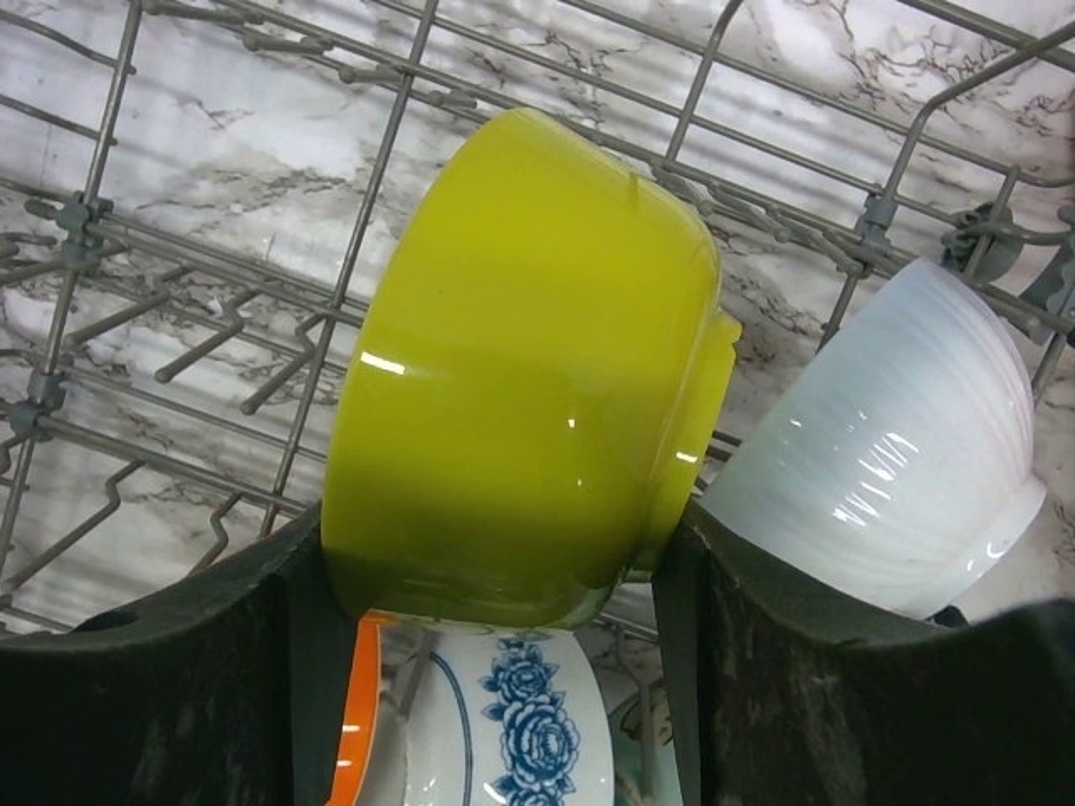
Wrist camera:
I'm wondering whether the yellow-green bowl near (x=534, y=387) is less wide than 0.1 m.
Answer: yes
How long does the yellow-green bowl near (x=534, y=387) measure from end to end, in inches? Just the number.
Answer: 3.2
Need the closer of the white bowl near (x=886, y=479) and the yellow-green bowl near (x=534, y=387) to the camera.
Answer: yellow-green bowl
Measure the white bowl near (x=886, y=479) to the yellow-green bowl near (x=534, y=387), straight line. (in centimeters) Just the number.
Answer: 10.7
